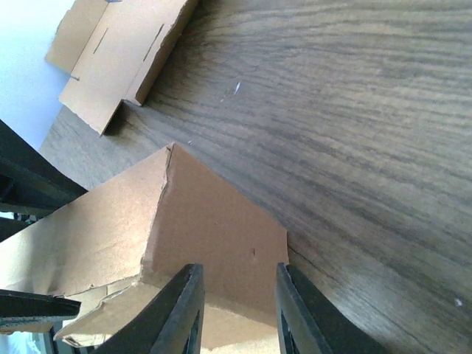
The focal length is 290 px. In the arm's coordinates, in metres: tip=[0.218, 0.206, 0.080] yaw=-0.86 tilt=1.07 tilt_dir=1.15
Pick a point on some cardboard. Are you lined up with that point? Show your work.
Cardboard: pixel (105, 252)
Going straight down, the gripper lands at: (325, 296)
Offset right in the picture: about -0.049 m
Offset up in the picture: about 0.012 m
Picture right, in the arm's axes = (cos(yaw), sin(yaw)) = (cos(-0.86), sin(-0.86)) = (0.652, -0.758)
Picture up, in the arm's axes = (-sin(yaw), cos(yaw)) = (0.758, 0.652)
Move = offset right * picture right + offset up * picture up = -0.049 * (0.652, -0.758) + 0.012 * (0.758, 0.652) = (-0.023, 0.045) m
Goal = tip + move = (0.218, 0.206) + (-0.023, 0.045) = (0.195, 0.251) m
Length of the move = sqrt((-0.023)^2 + 0.045^2) = 0.051 m
Lined up (within 0.02 m)? 0.051 >= 0.02, so no
